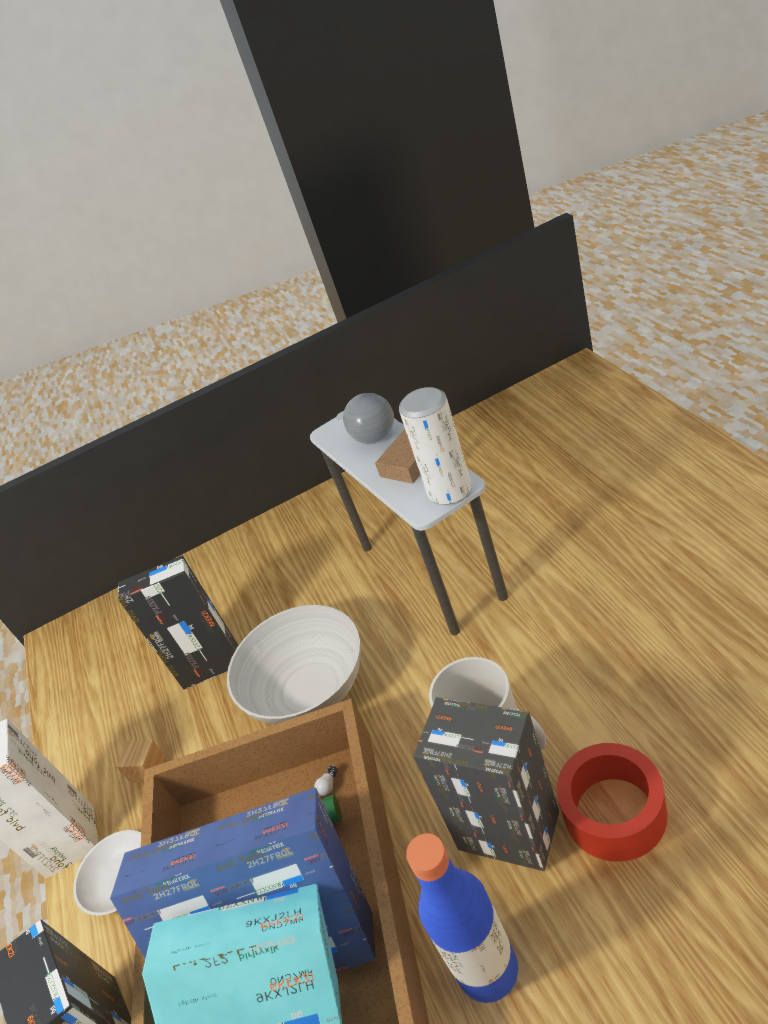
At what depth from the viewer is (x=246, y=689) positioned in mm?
1089

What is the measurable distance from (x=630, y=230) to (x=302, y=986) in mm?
3093

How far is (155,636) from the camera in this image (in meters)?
1.101

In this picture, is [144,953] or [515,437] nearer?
[144,953]

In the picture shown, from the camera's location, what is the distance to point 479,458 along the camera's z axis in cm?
136.6

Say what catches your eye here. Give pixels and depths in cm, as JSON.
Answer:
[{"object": "bulb", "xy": [326, 781], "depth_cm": 96.5}]

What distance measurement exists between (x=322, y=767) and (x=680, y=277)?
2423mm

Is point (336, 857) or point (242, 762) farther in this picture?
point (242, 762)

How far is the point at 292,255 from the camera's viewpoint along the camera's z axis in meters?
3.770

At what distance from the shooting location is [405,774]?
0.968m

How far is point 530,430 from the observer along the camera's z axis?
1382 mm

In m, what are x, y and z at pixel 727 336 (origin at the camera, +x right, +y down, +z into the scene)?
(1.043, -0.533, 2.532)

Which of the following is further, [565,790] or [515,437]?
[515,437]

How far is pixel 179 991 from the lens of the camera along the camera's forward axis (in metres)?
0.695

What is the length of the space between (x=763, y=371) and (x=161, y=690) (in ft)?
6.345

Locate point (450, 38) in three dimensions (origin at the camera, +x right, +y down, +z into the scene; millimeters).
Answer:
(122, -871, 1534)

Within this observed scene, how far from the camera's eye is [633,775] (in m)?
0.866

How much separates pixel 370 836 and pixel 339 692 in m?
0.205
